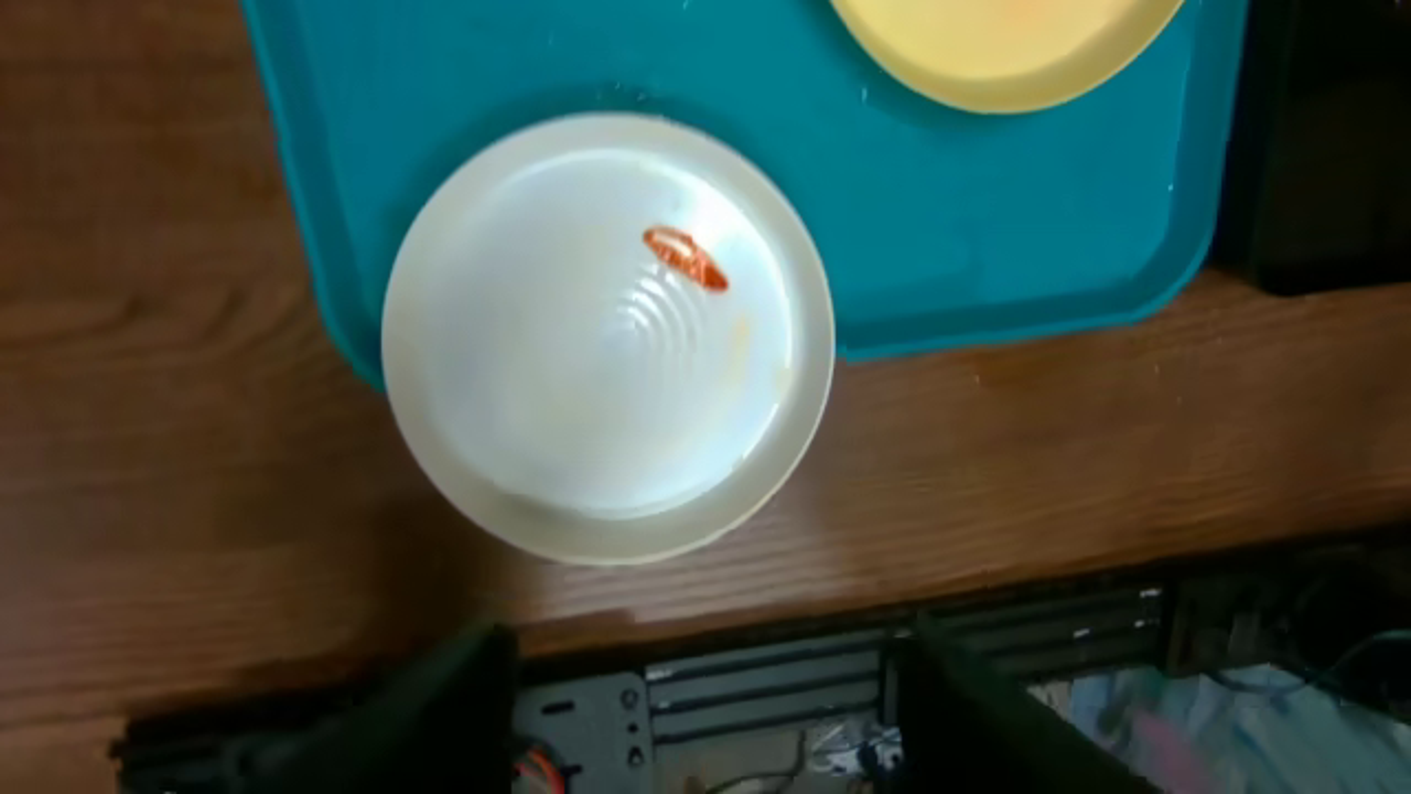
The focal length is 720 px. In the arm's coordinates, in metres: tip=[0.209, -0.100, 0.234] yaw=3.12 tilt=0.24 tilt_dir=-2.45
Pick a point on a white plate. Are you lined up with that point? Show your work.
White plate: at (607, 331)
Going straight down, the gripper lands at: (611, 317)
Error right in the image ≈ -0.002 m
Error up in the image ≈ -0.007 m
Image right, in the arm's axes = (cos(yaw), sin(yaw)) = (cos(3.12), sin(3.12)) = (-1.000, 0.022)
Image up, in the arm's axes = (-sin(yaw), cos(yaw)) = (-0.022, -1.000)
Move = error right * image right + error up * image up = -0.002 * (-1.000, 0.022) + (-0.007) * (-0.022, -1.000) = (0.002, 0.007) m
Target = tip + move = (0.209, -0.100) + (0.002, 0.007) = (0.211, -0.093) m
Length of the move = sqrt(0.002^2 + 0.007^2) = 0.007 m
Lined up (within 0.02 m)? 0.007 < 0.02, so yes
